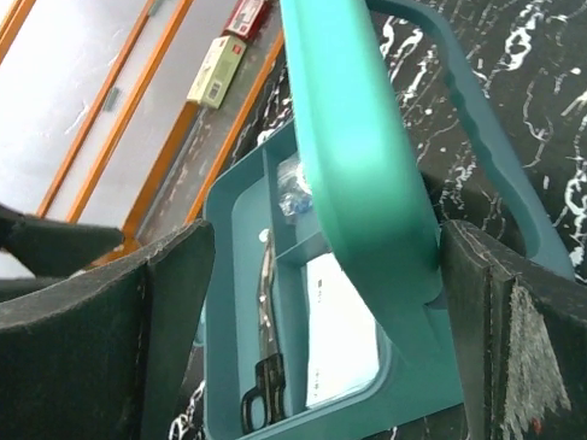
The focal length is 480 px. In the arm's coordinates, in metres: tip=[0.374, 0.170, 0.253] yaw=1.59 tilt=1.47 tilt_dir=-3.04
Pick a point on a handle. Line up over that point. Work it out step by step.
Handle: pixel (269, 387)
Where the gripper would land: (567, 346)
Gap right in the image: about -0.165 m
Gap up in the image: about -0.018 m
Image right, in the arm's axes = (cos(yaw), sin(yaw)) = (cos(1.59), sin(1.59)) = (-0.019, 1.000)
Image up, in the arm's axes = (-sin(yaw), cos(yaw)) = (-1.000, -0.019)
Move = gap right * image right + gap up * image up = -0.165 * (-0.019, 1.000) + (-0.018) * (-1.000, -0.019) = (0.021, -0.165) m
Target = tip + move = (0.374, 0.170) + (0.021, -0.165) = (0.395, 0.005) m
Distance to move = sqrt(0.021^2 + (-0.165)^2) = 0.166 m
Already lined up (within 0.02 m)? 0.166 >= 0.02, so no
